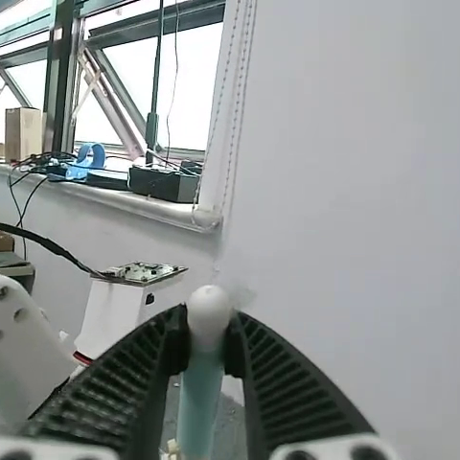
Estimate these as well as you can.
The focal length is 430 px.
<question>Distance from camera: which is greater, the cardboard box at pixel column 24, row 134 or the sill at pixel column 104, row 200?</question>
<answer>The cardboard box.</answer>
